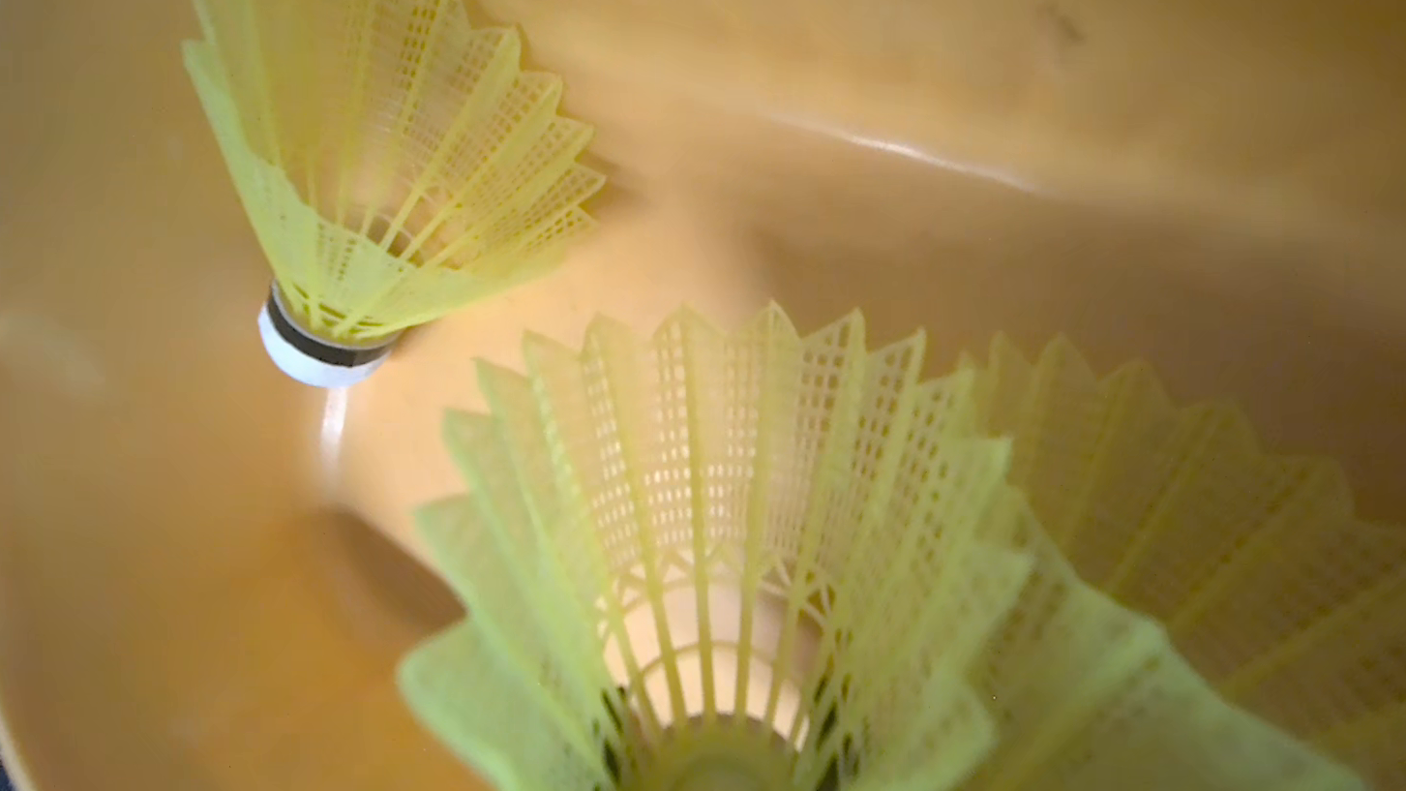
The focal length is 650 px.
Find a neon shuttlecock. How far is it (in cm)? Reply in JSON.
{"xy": [400, 150], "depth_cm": 13.0}
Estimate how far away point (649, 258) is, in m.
0.12
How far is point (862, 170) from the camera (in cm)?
10.7
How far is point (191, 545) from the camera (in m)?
0.14
